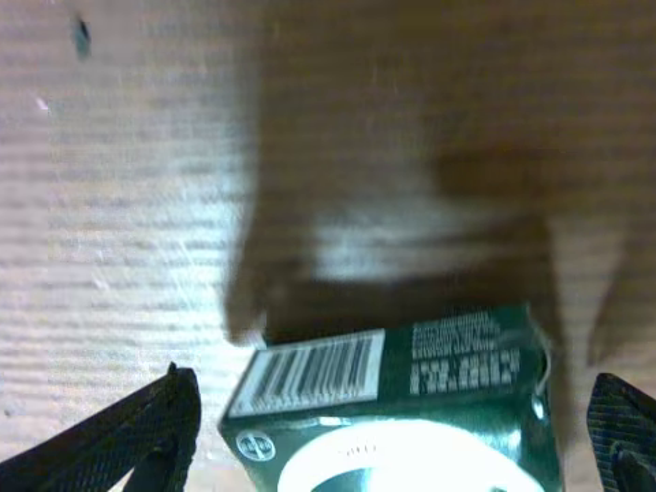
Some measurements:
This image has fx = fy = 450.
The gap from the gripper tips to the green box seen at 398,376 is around 1.9 centimeters.
